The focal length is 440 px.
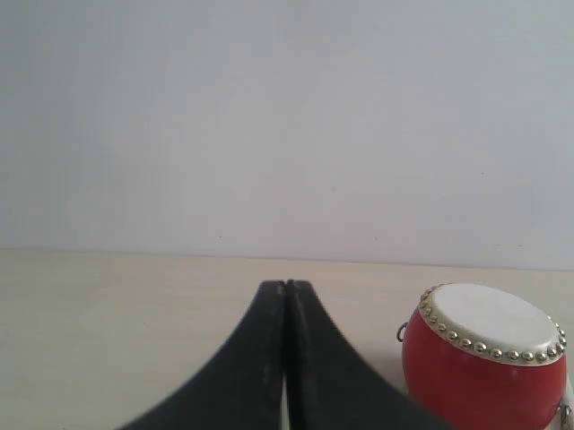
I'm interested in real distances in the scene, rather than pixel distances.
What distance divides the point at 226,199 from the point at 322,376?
59.7cm

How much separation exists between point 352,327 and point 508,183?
36.2 centimetres

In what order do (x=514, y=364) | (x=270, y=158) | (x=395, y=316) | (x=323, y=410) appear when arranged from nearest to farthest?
(x=323, y=410)
(x=514, y=364)
(x=395, y=316)
(x=270, y=158)

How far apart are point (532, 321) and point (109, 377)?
0.380 meters

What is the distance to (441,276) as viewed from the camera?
0.684 meters

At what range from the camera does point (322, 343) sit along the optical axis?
0.084 meters

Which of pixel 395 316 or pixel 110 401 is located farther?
pixel 395 316

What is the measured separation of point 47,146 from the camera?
612mm

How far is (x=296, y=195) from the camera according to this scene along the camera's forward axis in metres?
0.670

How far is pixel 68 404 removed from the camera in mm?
386

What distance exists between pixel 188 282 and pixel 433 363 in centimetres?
34.4

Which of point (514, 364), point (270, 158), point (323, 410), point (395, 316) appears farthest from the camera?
point (270, 158)

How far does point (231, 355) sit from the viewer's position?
0.079 metres

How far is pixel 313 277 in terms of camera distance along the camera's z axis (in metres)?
0.651

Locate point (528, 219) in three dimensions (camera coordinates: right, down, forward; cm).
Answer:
(39.6, 3.9, 72.5)

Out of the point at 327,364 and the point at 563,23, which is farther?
the point at 563,23

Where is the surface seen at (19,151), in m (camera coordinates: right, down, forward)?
(-0.365, -0.060, 0.611)

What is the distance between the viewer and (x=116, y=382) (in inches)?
16.39

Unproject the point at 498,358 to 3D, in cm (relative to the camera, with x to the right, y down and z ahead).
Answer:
(16.6, 12.8, 34.8)

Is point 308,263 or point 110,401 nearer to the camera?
point 110,401

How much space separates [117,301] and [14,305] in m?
0.114

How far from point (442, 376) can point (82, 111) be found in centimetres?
53.4

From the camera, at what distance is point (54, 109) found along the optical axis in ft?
1.950
